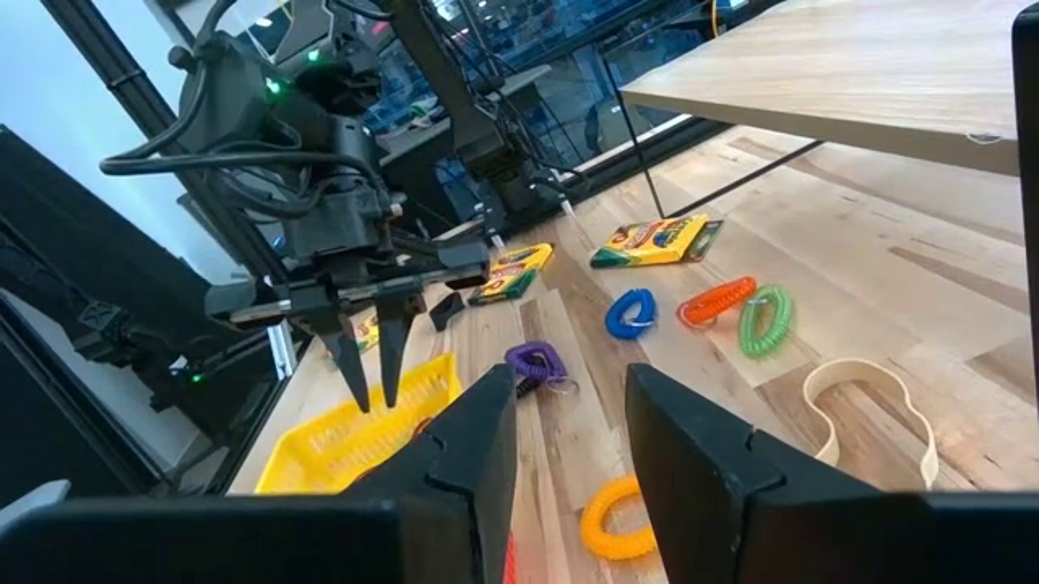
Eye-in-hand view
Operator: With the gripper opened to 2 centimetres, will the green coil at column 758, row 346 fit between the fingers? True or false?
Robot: False
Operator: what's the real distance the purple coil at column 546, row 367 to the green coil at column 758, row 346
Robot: 15.7 centimetres
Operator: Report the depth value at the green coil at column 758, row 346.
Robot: 32.8 centimetres
